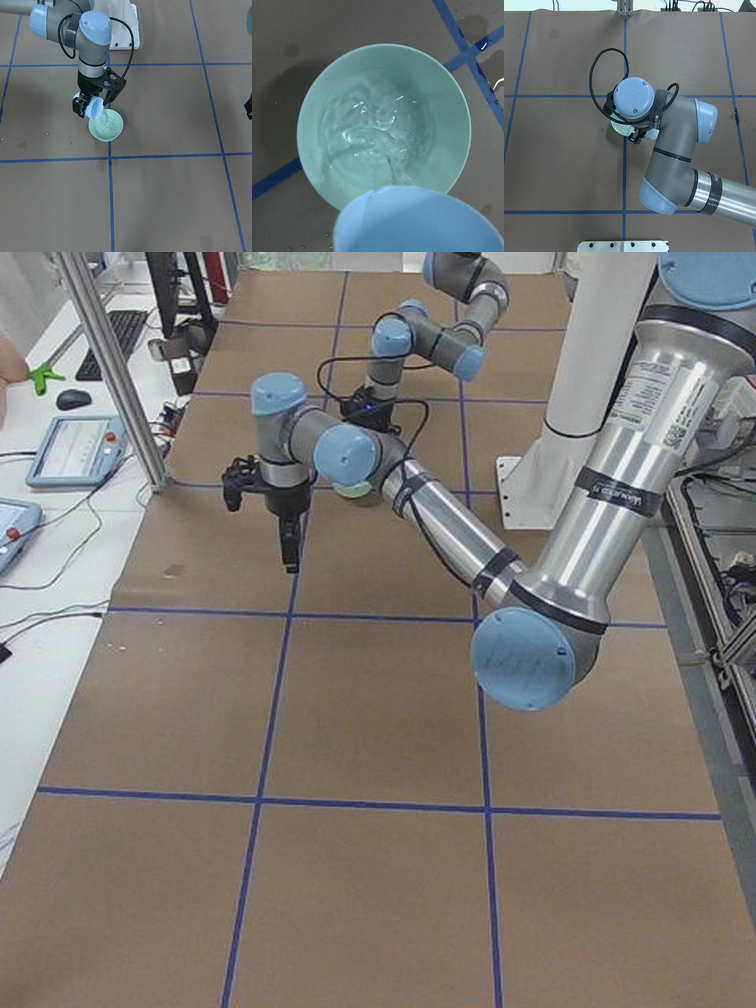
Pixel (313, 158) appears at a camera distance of 182 millimeters.
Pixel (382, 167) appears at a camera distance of 216 millimeters.
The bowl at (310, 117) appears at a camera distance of 177 millimeters.
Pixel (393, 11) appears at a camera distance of 217 millimeters.
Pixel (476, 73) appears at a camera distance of 234 millimeters.
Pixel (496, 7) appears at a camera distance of 235 millimeters.
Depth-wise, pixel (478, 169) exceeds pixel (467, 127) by 54 millimeters.
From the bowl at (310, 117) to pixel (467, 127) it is 111 millimeters.
